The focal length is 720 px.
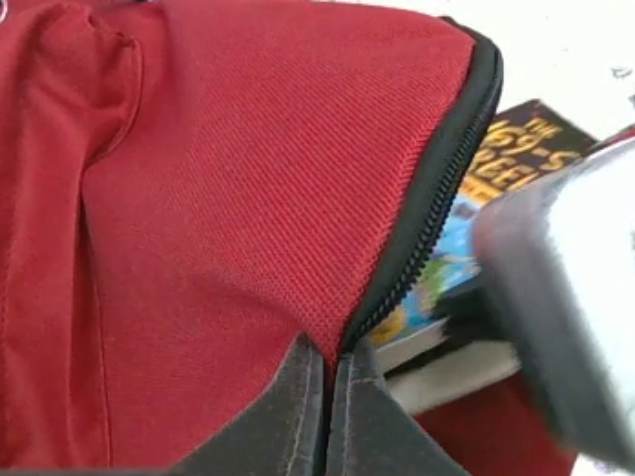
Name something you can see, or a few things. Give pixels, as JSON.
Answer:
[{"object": "book", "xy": [517, 150]}]

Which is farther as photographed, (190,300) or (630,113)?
(630,113)

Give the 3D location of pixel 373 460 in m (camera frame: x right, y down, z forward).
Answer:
(0.007, 0.027, 0.084)

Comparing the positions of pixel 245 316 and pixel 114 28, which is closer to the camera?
pixel 245 316

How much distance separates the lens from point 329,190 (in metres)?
0.16

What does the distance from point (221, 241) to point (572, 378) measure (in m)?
0.11

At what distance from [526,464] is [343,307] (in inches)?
7.30

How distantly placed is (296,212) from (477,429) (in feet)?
0.56

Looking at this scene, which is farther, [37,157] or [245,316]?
[37,157]

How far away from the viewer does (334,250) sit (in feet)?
0.49

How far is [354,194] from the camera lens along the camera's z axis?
0.506 feet

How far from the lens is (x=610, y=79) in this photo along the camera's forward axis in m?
0.41

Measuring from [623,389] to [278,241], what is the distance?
0.09m

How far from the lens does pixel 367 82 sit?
171 mm

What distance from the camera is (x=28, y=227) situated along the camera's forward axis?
28.2 centimetres

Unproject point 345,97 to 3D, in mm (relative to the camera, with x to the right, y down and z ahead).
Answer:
(7, -33, 172)

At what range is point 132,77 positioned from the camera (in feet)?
0.95

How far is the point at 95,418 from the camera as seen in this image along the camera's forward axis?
0.885ft
